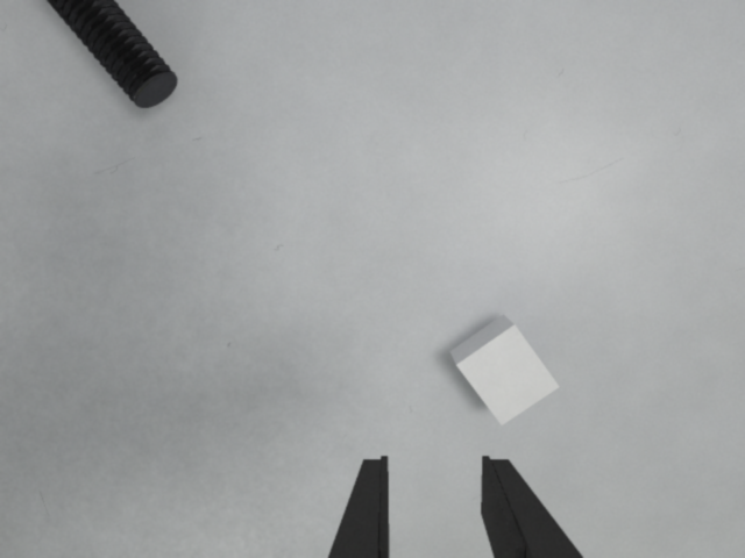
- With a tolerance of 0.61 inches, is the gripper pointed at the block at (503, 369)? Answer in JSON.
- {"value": false}
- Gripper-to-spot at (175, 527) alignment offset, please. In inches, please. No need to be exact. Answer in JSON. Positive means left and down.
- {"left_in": 5, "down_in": 4}
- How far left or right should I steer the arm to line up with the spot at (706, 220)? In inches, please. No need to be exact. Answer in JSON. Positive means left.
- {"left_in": -5}
